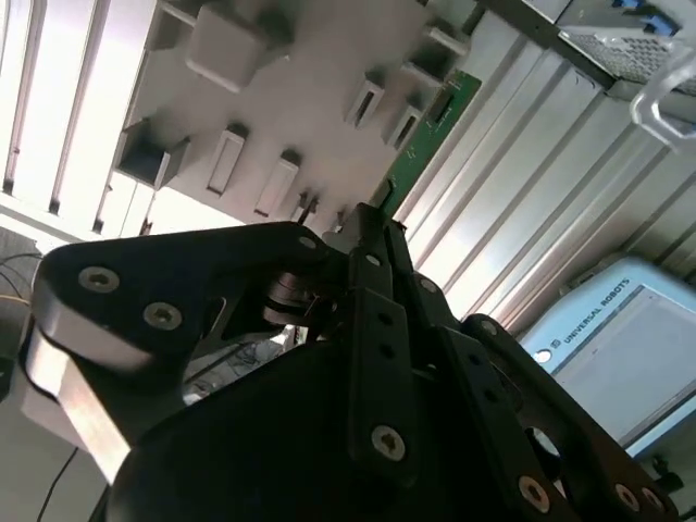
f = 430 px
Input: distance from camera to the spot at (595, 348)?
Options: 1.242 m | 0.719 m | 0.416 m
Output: 0.416 m
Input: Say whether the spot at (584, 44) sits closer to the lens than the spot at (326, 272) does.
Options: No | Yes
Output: No
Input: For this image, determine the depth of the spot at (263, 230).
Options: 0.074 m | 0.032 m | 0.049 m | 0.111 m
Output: 0.111 m
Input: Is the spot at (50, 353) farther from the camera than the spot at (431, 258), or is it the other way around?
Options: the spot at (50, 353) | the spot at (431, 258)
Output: the spot at (431, 258)
